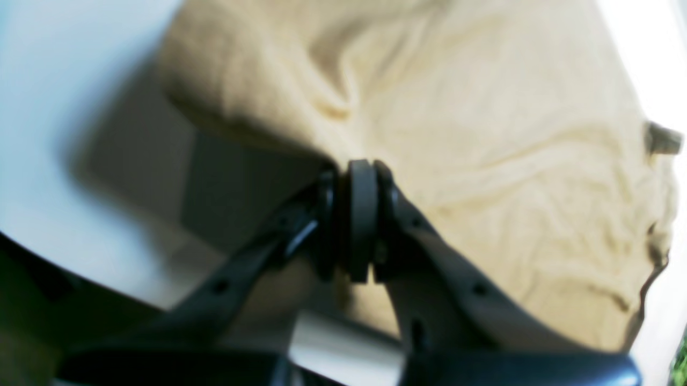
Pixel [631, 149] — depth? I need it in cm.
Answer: Its depth is about 34.5 centimeters.
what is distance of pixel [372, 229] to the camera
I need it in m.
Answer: Around 0.098 meters.
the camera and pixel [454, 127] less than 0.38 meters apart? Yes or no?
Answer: Yes.
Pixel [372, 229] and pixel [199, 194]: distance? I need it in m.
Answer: 0.094 meters
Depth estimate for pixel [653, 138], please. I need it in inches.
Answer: I'd estimate 14.6 inches.
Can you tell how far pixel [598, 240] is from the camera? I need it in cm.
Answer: Looks like 32.7 centimeters.
